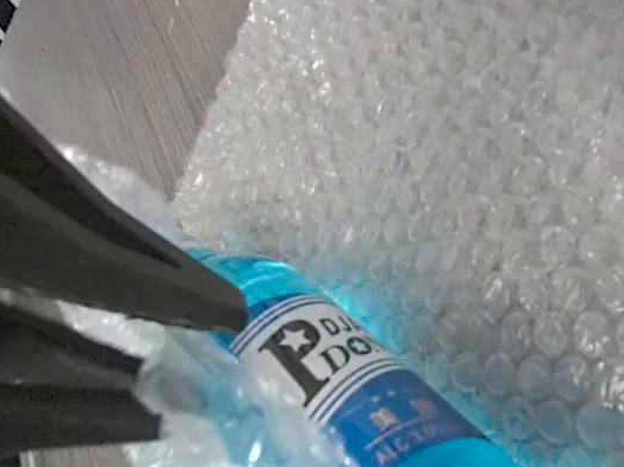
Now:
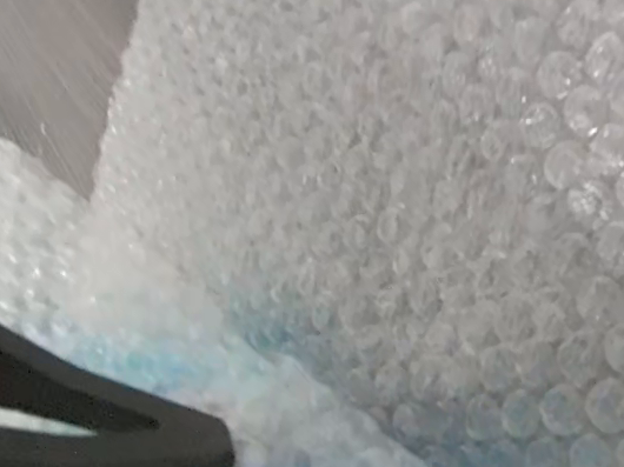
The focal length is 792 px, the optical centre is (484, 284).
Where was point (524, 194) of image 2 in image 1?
out of view
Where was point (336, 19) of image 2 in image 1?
out of view
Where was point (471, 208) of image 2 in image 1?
out of view
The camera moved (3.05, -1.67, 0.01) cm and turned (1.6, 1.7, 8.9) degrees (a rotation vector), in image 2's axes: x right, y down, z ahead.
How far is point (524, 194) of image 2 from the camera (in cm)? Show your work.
In image 1: out of view, so can't triangulate
Depth by eye ≈ 16.8 cm
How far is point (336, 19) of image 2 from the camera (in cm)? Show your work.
In image 1: out of view, so can't triangulate
Depth by eye ≈ 21.6 cm
